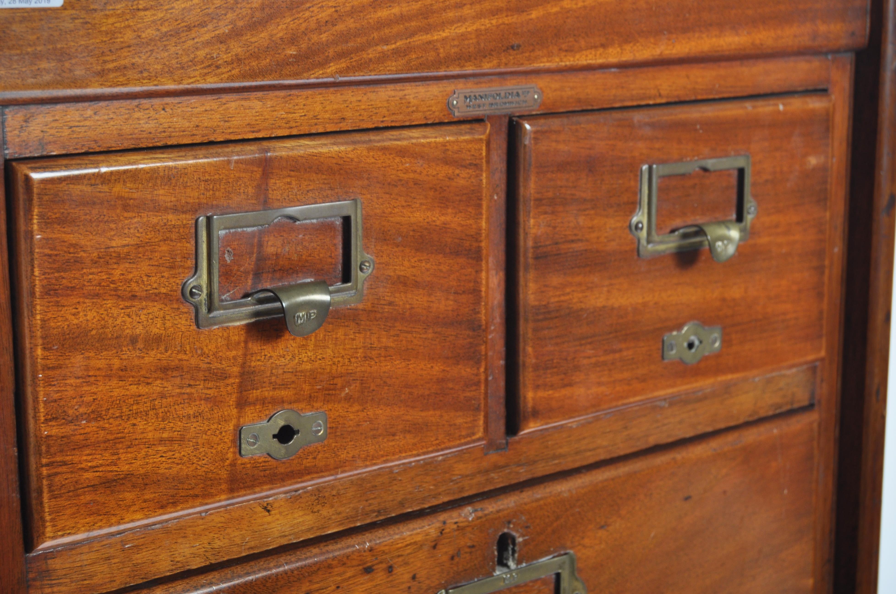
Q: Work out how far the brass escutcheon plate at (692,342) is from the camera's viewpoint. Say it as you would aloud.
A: Eighty-six centimetres.
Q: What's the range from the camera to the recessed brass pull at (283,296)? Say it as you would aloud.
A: Seventy-one centimetres.
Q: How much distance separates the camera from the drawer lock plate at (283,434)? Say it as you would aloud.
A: Seventy-five centimetres.
